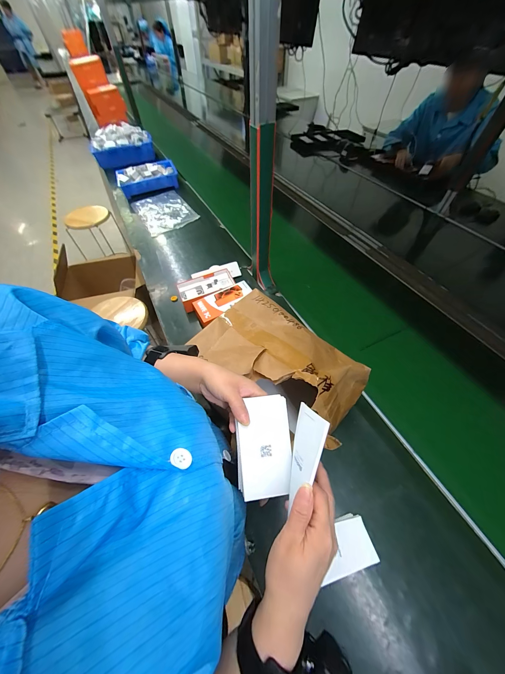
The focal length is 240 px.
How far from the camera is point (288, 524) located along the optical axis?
0.748 feet

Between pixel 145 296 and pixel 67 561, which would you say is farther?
pixel 145 296

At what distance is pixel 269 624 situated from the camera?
0.661ft

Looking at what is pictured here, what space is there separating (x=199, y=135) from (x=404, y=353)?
2.090m

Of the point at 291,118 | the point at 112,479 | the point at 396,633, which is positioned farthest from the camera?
the point at 291,118

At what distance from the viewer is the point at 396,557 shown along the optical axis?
0.418 m

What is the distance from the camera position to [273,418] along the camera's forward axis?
32.1cm

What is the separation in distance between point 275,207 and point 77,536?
1243 mm

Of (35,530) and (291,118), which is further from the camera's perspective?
(291,118)

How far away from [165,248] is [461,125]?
1.705 metres

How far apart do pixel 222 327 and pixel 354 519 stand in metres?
0.456

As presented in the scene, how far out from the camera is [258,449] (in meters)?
0.310

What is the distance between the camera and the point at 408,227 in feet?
5.343

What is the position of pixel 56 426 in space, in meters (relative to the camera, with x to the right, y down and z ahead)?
(-0.137, 0.063, 0.166)

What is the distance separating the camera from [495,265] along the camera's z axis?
1.114m

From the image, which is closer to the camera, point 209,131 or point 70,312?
point 70,312

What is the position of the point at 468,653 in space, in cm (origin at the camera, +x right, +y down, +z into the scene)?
(32.0, 46.8, 35.1)

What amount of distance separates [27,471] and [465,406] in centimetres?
81.5

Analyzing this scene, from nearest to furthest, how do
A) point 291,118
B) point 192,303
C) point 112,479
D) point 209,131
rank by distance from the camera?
point 112,479 → point 192,303 → point 209,131 → point 291,118

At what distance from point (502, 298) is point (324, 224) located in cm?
91.8

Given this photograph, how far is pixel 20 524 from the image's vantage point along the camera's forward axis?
14.9cm

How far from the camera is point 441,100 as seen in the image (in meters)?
1.286

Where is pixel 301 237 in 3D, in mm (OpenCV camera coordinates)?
(218, -446, 1062)
